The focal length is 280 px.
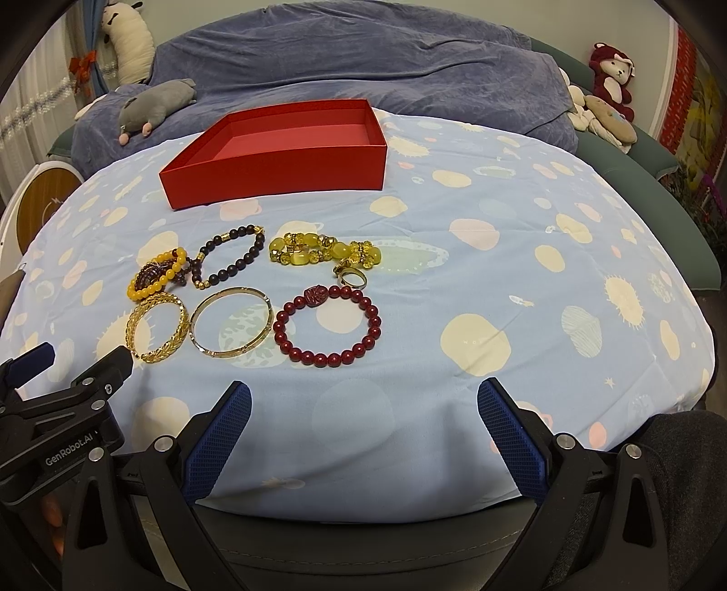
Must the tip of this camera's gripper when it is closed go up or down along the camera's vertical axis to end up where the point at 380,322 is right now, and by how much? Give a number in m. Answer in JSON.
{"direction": "up", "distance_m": 0.026}

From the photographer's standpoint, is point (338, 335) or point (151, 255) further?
point (151, 255)

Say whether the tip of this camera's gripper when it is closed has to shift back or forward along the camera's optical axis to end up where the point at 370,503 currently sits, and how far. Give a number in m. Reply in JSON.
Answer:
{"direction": "back", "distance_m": 0.018}

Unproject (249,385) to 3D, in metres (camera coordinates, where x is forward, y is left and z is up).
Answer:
(0.146, 0.065, -0.045)

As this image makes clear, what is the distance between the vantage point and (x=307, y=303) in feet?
0.589

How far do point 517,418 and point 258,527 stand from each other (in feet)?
0.427

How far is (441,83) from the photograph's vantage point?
0.913 metres

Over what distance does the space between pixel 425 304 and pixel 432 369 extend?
0.047m

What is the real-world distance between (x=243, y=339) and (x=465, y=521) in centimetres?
16.5

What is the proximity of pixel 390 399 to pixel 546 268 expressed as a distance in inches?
7.14

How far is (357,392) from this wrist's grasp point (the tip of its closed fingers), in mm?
20

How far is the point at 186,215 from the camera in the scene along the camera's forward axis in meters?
0.247

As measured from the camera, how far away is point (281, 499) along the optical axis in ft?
0.361

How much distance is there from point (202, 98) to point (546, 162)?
1464mm

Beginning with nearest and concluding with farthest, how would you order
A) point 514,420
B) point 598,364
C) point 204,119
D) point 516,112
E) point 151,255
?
point 514,420 → point 598,364 → point 151,255 → point 204,119 → point 516,112

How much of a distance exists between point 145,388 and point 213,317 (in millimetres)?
71

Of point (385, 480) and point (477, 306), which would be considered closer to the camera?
point (385, 480)

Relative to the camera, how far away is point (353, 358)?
0.513 feet

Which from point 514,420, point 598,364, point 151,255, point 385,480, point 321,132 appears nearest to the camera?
point 514,420

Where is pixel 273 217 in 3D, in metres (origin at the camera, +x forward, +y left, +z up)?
(0.236, 0.082, 0.079)

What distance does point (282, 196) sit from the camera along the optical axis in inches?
10.19

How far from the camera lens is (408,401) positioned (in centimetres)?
14.3

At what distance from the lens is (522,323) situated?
17.5 centimetres

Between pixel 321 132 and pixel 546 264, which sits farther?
pixel 321 132

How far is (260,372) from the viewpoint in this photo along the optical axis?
0.151 metres

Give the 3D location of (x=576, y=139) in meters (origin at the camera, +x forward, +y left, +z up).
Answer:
(0.803, -0.927, 0.729)

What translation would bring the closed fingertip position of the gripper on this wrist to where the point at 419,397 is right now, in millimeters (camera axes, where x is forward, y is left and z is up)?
(16, -28, -13)
